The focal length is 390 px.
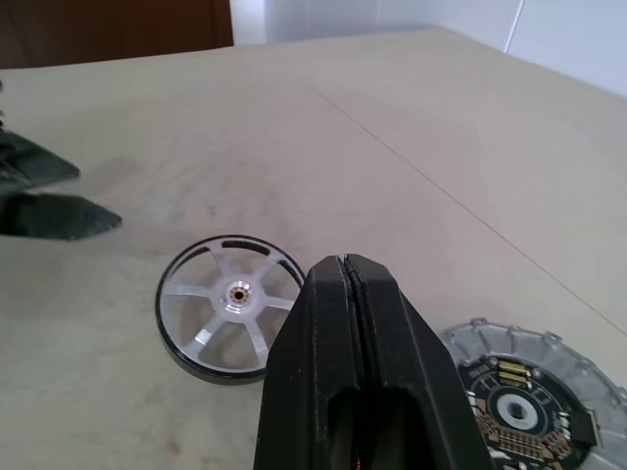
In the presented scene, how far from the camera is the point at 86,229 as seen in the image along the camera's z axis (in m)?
0.217

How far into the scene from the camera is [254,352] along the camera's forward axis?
0.684 ft

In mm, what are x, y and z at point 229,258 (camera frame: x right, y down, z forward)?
(-46, 13, 223)

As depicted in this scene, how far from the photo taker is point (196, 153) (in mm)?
363

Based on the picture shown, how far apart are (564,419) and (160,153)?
353 millimetres

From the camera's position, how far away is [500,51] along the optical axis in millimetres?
644

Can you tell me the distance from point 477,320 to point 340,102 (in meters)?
0.336

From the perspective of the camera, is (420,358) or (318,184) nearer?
(420,358)

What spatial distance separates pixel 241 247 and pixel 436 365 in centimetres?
17.6

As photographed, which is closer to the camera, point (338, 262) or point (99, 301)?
point (338, 262)

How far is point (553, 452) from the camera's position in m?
0.152

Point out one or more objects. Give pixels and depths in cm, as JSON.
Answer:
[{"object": "lid", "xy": [518, 401], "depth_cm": 16.9}]

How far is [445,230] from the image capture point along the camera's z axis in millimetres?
292

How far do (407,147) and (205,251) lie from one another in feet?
0.806

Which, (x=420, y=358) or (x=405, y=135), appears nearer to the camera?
(x=420, y=358)

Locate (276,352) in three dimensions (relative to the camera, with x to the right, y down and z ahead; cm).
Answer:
(-0.6, 2.0, 6.7)

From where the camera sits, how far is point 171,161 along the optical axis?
1.151ft

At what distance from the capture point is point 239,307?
7.71 inches
